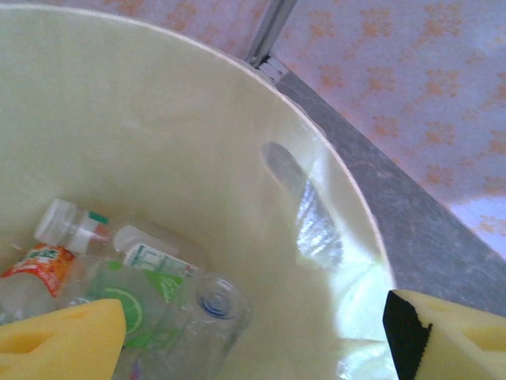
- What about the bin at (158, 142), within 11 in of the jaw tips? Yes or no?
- Yes
